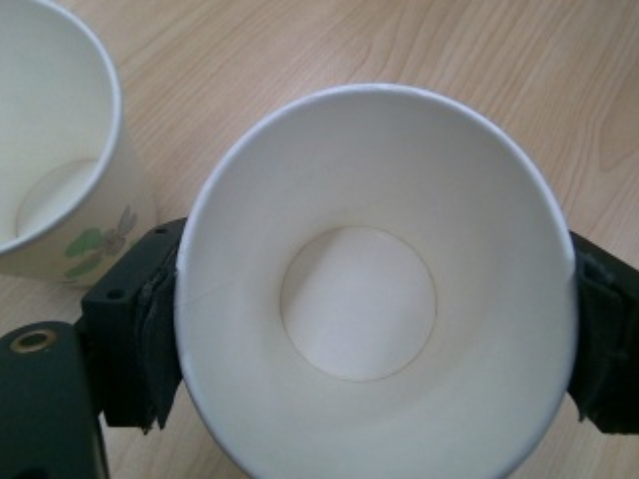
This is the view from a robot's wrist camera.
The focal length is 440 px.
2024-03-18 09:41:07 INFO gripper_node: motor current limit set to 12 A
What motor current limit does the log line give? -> 12 A
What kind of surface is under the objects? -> They are on a light brown surface with a wood grain.
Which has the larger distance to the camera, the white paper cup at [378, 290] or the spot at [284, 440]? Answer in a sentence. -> Looking at the white paper cup at [378, 290] and the spot at [284, 440], the one further back is the white paper cup at [378, 290].
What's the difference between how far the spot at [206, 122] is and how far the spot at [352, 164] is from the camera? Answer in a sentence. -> From the camera, the spot at [206, 122] is more distant than the spot at [352, 164] by 9.3 centimeters.
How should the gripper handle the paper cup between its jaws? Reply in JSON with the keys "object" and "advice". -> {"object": "paper cup", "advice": "Grip it gently so that the thin sides don't get crushed."}
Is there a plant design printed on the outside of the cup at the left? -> Yes, it has a printed design with green leaves on its side.
